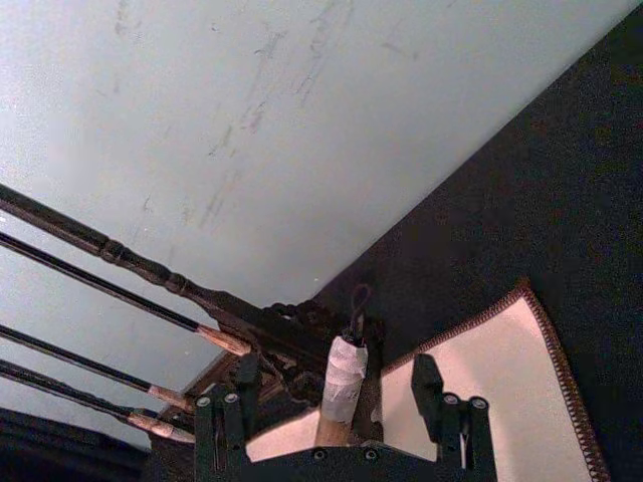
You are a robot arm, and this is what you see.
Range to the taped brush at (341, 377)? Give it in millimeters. 138 mm
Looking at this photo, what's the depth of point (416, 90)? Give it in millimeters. 308 mm
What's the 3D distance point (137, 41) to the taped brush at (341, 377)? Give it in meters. 0.300 m
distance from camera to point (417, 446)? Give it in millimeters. 233 mm
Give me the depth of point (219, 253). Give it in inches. 18.2 in
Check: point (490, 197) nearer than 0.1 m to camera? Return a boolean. false
